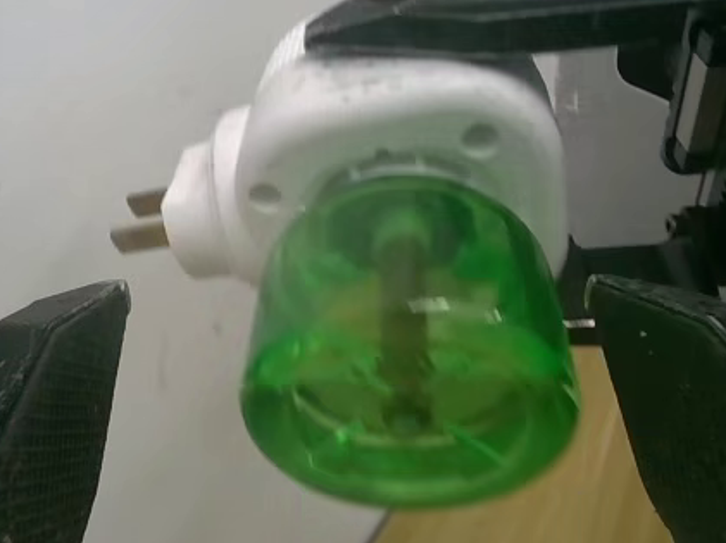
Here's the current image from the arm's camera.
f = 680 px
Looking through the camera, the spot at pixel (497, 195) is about 10.5 centimetres away.
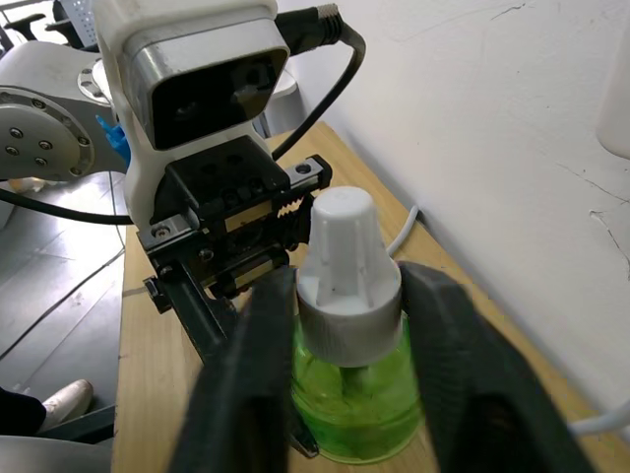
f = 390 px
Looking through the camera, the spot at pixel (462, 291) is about 8.3 centimetres away.
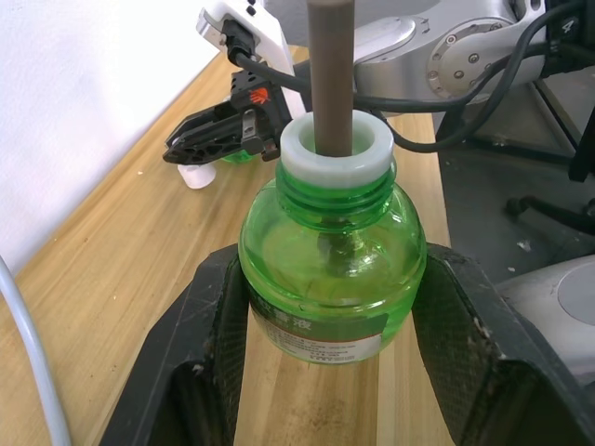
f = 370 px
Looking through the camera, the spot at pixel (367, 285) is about 7.1 centimetres away.
